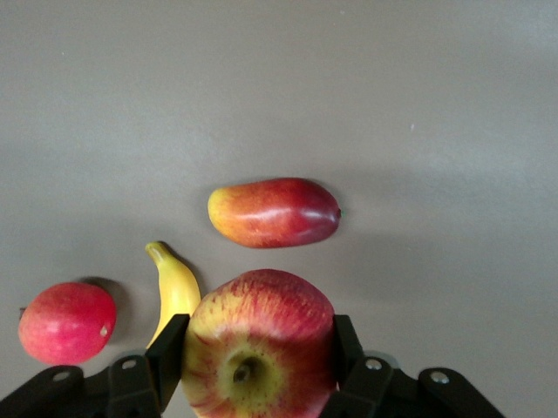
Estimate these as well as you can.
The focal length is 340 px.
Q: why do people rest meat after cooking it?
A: resting lets the juices settle back into the meat so it stays moist when you cut it.
Q: Is the apple at pixel (258, 344) nearer to the camera than the round fruit at pixel (66, 321), or the other way round?
A: the apple
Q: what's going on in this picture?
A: a black gripper is around an apple on a plain grey surface, with a few other fruits nearby.
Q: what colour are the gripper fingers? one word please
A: black
Q: Report the longest visible dimension of the mango-like fruit at pixel (275, 212).
A: about 118 mm
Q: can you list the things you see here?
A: there's an apple, a banana, a mango-like fruit, a round pinkish-red fruit and a black gripper.
Q: Before I pick it up, is the mango-like fruit at pixel (275, 212) wider than 40 mm? (yes/no)
A: yes
